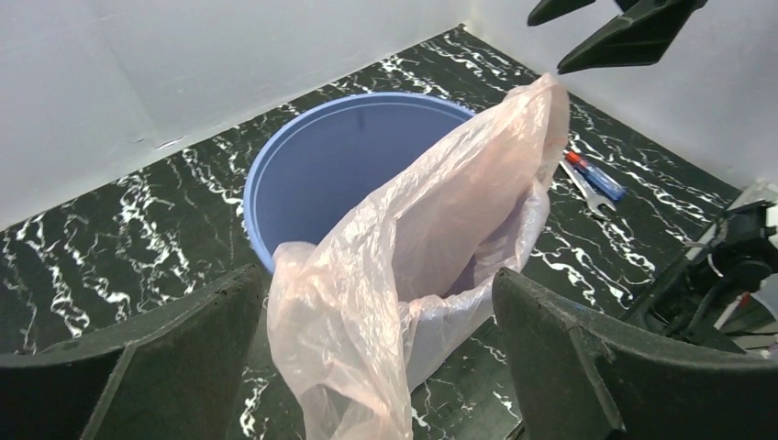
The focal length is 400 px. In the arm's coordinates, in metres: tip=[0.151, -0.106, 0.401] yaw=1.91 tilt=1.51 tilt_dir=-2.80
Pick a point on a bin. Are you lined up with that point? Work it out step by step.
Bin: pixel (348, 156)
Where the gripper would land if lowered straight down: (373, 330)
Error right in the picture ~ -0.029 m
Error up in the picture ~ 0.245 m
Picture right, in the arm's axes = (cos(yaw), sin(yaw)) = (cos(1.91), sin(1.91)) = (-0.333, 0.943)
Picture up, in the arm's axes = (-sin(yaw), cos(yaw)) = (-0.943, -0.333)
Move = error right * picture right + error up * picture up = -0.029 * (-0.333, 0.943) + 0.245 * (-0.943, -0.333) = (-0.221, -0.109) m
Target = tip + move = (0.151, -0.106) + (-0.221, -0.109) = (-0.070, -0.215) m
Length of the move = sqrt((-0.221)**2 + (-0.109)**2) = 0.246 m
Lined up (within 0.02 m)? 0.246 >= 0.02, so no
